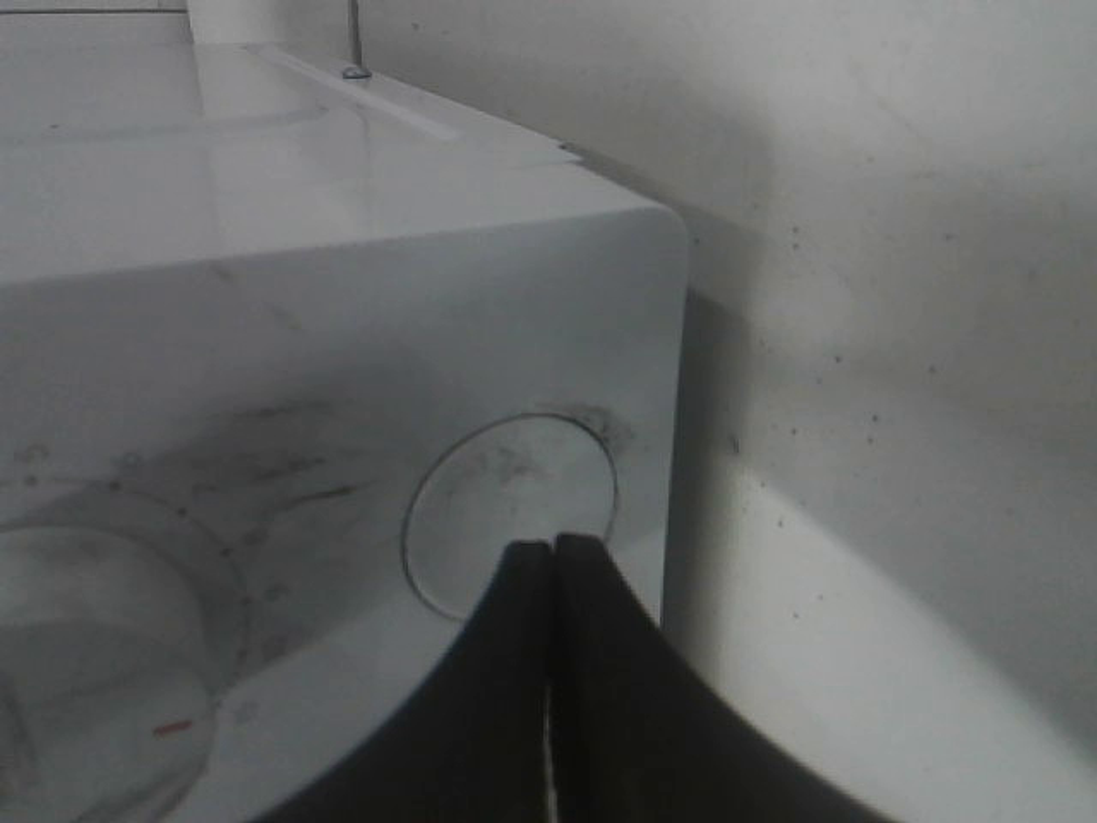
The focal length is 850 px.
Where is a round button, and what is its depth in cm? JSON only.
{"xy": [499, 489], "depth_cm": 13.0}
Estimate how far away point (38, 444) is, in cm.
9.9
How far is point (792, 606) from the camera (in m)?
0.15
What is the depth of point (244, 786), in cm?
13.0
